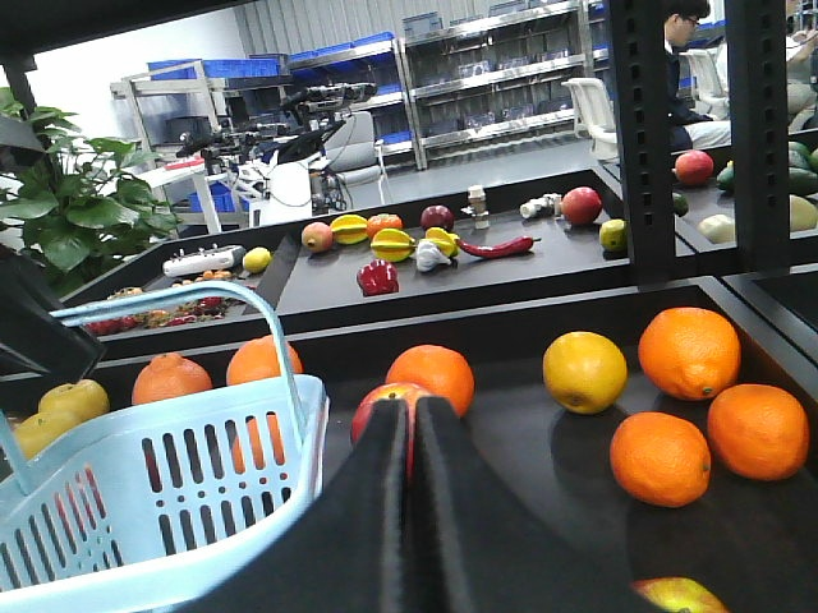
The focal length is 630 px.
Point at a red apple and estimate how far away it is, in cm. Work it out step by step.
Pixel: (694, 165)
Endpoints: (694, 150), (694, 185)
Span in pixels = 185 - 150 = 35 px
Actual span ≈ 7.9 cm
Distance = focal length · actual span / span in pixels = 630 · 7.9 / 35 = 142.2 cm
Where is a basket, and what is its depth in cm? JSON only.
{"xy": [134, 514], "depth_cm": 50.6}
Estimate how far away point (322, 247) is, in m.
1.57
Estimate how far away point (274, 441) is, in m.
0.54
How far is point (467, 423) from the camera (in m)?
0.70
